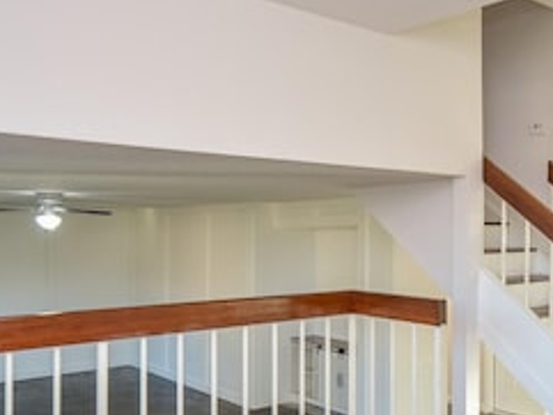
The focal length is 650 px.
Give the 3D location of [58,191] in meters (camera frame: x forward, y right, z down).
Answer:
(5.69, -1.80, -0.13)

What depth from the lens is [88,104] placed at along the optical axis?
229cm

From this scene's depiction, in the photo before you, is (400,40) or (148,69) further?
(400,40)

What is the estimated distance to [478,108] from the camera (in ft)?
11.8

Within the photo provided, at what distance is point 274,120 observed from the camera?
272 centimetres

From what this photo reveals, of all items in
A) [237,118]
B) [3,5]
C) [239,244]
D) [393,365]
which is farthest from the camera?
[239,244]

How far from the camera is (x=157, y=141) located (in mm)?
2438

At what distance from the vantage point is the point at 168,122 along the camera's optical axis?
2.45m

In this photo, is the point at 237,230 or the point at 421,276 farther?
the point at 237,230

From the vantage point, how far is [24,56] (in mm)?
2170

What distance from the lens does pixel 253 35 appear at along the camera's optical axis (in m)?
2.67

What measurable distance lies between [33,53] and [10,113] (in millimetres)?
208

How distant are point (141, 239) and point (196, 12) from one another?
25.6ft

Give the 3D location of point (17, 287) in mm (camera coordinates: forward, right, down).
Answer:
(9423, -3542, 1123)

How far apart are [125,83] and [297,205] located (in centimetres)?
461

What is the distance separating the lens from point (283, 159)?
2779 mm

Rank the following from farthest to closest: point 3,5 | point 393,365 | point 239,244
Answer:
point 239,244 → point 393,365 → point 3,5

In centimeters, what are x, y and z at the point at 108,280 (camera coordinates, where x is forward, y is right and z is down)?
(1016, -248, 112)

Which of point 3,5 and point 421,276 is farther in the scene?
point 421,276

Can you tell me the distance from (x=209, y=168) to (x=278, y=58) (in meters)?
0.71

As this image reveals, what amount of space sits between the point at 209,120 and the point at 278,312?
3.29 ft

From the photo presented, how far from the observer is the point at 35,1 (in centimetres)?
219

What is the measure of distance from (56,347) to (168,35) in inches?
47.6
